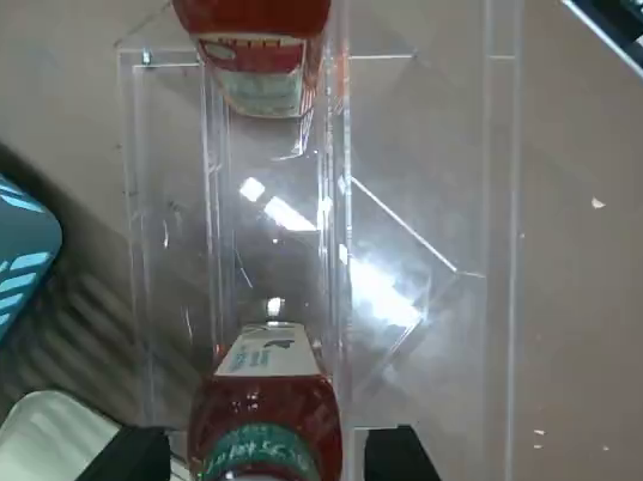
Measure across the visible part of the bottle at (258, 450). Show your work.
Real size ≈ 5.9 cm
Endpoints: (188, 443), (342, 459)
Size in the image = sqrt((342 - 188)^2 + (459 - 443)^2) = 155 px
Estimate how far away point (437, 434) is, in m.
0.39
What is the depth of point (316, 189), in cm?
37.0
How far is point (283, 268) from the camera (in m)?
0.38
